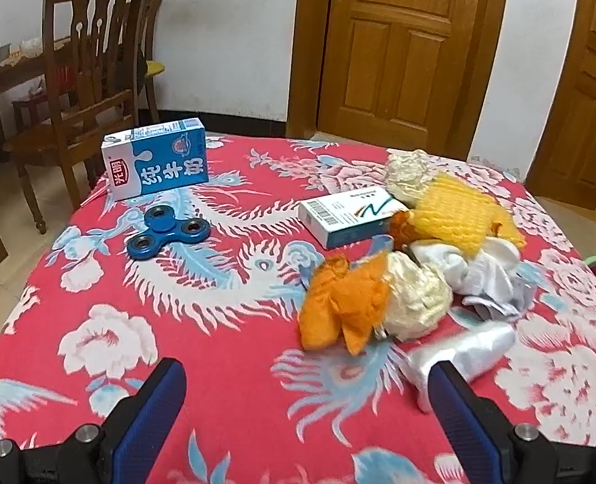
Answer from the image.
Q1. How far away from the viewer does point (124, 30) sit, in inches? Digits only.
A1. 34.8

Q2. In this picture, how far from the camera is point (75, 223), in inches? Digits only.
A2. 11.5

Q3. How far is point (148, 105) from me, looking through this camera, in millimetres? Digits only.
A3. 1891

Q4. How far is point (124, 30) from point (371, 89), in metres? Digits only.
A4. 1.372

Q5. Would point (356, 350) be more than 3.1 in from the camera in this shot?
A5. yes

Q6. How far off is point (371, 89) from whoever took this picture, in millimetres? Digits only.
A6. 1802

